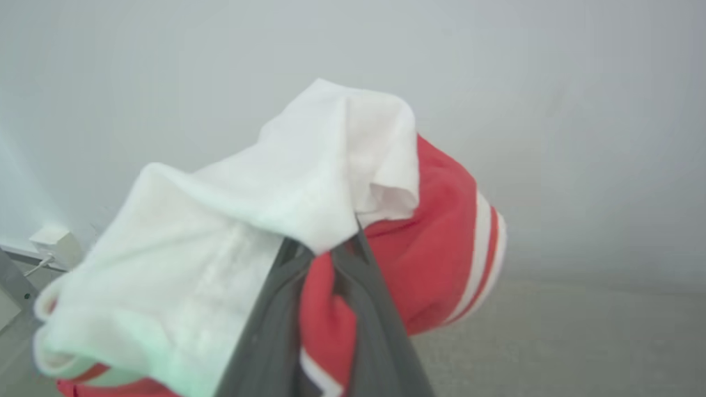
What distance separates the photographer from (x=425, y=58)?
1.206 ft

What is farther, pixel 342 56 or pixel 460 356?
pixel 342 56

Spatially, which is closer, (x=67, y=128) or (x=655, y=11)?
(x=655, y=11)

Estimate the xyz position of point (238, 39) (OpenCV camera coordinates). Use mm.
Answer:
(-138, -192, 395)

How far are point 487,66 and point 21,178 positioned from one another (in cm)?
88.6

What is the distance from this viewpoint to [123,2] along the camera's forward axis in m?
0.39

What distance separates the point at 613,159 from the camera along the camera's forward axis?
0.38 metres

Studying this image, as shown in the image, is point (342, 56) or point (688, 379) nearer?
point (688, 379)

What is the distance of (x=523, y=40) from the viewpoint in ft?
1.12

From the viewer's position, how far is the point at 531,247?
18.21 inches

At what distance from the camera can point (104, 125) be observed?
0.51 meters

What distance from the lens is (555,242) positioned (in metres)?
0.45

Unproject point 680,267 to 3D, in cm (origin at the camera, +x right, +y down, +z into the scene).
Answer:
(40.3, 8.5, 43.2)

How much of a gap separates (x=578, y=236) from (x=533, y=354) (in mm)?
241

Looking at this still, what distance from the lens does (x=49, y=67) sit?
0.47 metres

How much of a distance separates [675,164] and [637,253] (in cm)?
12.2

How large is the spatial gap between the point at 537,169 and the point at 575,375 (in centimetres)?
23.2
